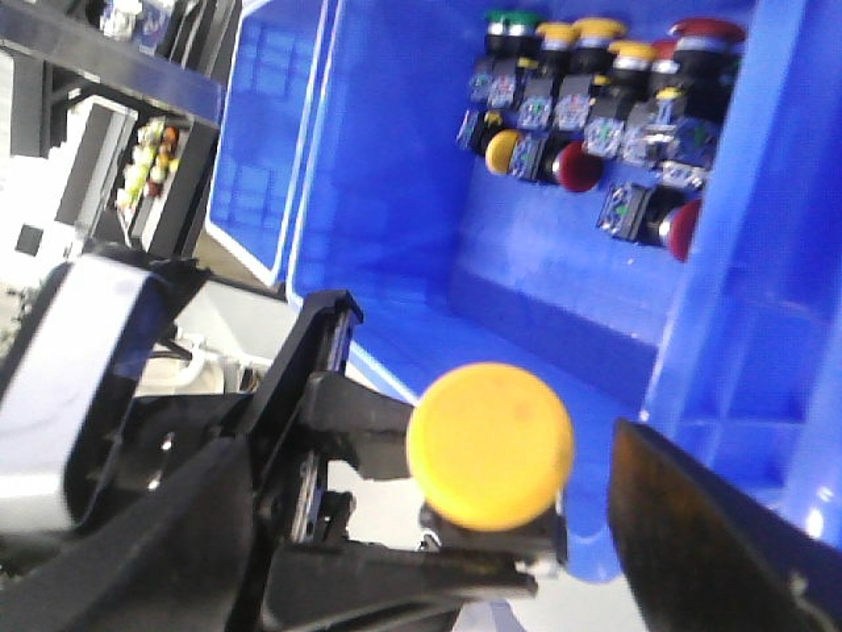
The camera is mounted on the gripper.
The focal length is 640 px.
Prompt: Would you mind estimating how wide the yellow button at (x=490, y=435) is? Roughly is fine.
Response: 36 millimeters

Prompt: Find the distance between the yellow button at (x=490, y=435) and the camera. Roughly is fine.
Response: 140 millimeters

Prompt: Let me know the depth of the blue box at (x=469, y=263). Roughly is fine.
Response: 586 millimeters

